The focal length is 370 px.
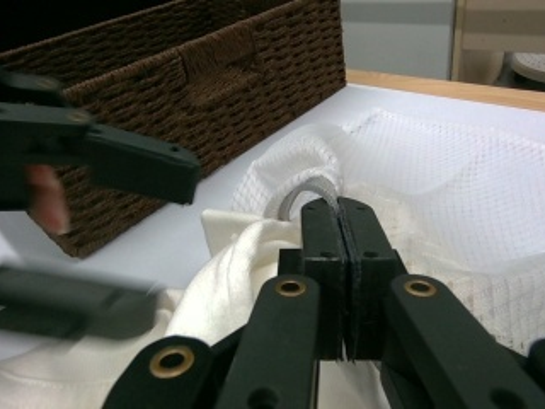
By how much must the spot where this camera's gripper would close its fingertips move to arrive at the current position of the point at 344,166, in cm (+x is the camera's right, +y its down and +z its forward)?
(4.8, -4.1, 22.2)

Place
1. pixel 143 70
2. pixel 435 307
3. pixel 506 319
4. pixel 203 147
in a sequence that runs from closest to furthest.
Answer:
pixel 435 307 < pixel 506 319 < pixel 143 70 < pixel 203 147

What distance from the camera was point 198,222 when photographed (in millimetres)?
314

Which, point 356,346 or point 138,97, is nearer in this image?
point 356,346

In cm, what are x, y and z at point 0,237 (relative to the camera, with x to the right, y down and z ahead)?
(-24.7, 3.0, 35.8)

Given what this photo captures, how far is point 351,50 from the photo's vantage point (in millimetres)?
1572

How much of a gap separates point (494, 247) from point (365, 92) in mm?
284

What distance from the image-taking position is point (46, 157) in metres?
0.141

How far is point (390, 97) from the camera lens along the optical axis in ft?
1.397

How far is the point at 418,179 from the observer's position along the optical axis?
29.4 cm

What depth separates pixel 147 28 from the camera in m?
0.539

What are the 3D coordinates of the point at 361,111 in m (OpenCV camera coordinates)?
(0.102, -0.106, 0.415)

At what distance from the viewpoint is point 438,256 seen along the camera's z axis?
0.225 metres

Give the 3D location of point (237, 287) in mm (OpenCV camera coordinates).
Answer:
(-12, 29, 129)

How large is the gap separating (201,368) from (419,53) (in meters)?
1.577

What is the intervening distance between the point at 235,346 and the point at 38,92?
14.2 centimetres

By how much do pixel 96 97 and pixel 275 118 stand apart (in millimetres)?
185

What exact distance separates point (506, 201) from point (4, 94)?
292mm

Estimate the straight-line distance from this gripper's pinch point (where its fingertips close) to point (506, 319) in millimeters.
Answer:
135

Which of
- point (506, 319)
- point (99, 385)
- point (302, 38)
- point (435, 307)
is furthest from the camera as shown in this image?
point (302, 38)

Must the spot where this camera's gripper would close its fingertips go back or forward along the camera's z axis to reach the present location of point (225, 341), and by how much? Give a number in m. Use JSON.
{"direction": "back", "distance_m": 0.045}

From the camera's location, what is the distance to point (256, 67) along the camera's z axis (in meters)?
0.370

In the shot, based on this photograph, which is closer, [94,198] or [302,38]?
[94,198]

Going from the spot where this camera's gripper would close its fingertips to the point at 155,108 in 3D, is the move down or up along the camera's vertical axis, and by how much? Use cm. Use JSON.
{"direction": "up", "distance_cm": 8.5}

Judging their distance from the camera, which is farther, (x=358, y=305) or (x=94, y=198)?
(x=94, y=198)

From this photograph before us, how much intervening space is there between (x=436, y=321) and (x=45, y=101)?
16.5 centimetres

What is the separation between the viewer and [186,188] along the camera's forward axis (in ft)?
0.502
